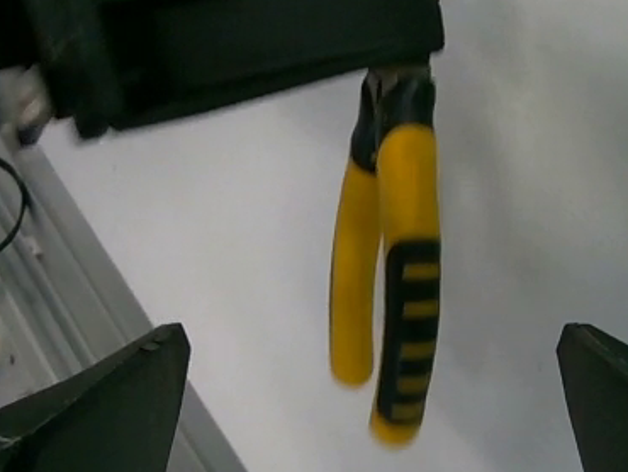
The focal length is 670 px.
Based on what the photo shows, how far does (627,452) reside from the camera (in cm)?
10.5

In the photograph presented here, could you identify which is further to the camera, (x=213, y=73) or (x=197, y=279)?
(x=197, y=279)

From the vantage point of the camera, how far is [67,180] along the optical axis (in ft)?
1.30

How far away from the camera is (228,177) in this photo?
12.45 inches

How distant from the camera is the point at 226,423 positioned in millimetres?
320

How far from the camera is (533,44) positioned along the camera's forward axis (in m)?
0.22

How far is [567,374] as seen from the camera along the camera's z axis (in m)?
0.14

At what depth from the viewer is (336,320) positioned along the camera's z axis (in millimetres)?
203

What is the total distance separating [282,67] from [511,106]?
11.4 centimetres

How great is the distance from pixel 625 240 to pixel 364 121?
9.7 centimetres

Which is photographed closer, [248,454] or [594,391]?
[594,391]

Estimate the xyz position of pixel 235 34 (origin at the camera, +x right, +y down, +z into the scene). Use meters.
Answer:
(-0.016, -0.041, 0.138)

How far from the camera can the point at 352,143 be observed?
0.18 metres

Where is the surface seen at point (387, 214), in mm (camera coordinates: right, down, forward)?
(18, -5, 159)

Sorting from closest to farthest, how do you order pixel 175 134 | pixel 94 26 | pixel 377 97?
pixel 94 26 < pixel 377 97 < pixel 175 134

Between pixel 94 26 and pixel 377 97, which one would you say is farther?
pixel 377 97

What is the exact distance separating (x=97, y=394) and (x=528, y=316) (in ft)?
0.53

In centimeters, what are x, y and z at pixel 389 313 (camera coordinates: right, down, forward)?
(1.8, 1.9, 16.0)

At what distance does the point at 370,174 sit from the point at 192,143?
0.17m

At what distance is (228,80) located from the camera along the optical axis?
0.14 m

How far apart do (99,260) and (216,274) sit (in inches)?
3.64

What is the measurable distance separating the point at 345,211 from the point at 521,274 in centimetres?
7.5

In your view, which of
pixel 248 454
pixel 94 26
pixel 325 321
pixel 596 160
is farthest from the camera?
pixel 248 454
